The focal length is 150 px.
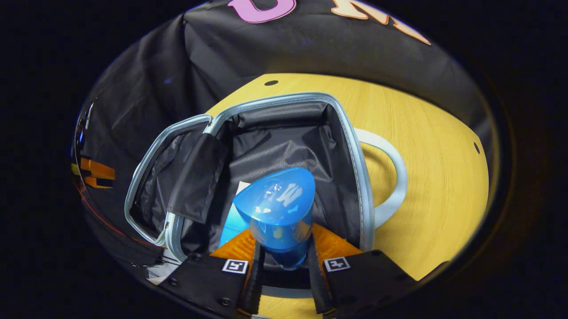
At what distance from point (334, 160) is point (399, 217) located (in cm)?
15.2

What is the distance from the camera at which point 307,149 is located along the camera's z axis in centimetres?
22.3

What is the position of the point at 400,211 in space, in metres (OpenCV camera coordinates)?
(0.182, 0.083, 0.157)

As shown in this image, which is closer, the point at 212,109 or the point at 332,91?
the point at 332,91

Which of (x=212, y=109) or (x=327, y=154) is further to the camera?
(x=212, y=109)

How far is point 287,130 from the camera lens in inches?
10.33

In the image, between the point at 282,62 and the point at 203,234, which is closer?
the point at 203,234

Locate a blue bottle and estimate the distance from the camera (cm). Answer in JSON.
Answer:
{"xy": [279, 208], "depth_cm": 6.5}

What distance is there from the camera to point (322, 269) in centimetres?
6.1

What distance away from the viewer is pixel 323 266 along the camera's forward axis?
0.202 ft

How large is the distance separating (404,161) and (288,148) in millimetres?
230

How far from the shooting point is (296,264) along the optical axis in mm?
110

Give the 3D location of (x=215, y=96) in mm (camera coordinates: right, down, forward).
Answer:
(-491, -555, 824)

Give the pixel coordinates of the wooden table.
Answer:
[435, 168]

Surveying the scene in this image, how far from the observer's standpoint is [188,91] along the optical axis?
2.135ft

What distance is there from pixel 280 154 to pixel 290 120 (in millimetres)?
79

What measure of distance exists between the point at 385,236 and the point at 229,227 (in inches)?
8.86

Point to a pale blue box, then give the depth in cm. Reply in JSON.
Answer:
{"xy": [230, 226], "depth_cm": 16.3}

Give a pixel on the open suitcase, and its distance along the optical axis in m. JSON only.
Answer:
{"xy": [355, 150], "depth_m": 0.140}

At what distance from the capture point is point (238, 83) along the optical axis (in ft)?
2.206

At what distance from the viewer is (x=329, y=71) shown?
0.417 metres
